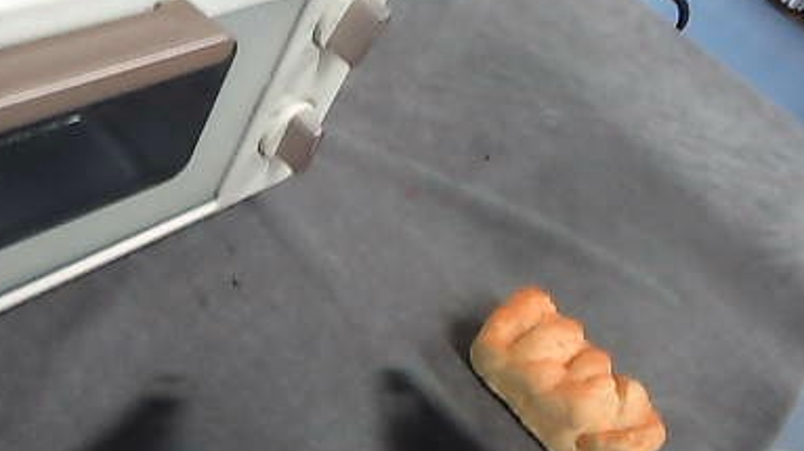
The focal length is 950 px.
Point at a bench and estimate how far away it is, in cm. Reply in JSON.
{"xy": [439, 196], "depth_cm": 62.4}
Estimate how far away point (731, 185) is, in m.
0.767
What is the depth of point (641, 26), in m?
0.915
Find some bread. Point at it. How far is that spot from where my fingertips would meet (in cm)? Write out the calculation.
Where the fingertips would meet: at (294, 401), depth ≈ 12.3 cm
Bread: at (567, 384), depth ≈ 49.3 cm
Forward = object depth − fingertip depth = 49.3 − 12.3 = 37.0 cm
Right of the fingertips ≈ 14.4 cm
Down from the fingertips ≈ 8.0 cm
Total distance = √(forward² + right² + down²) = √(37.0² + 14.4² + 8.0²) = 40.5 cm
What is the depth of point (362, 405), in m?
0.483
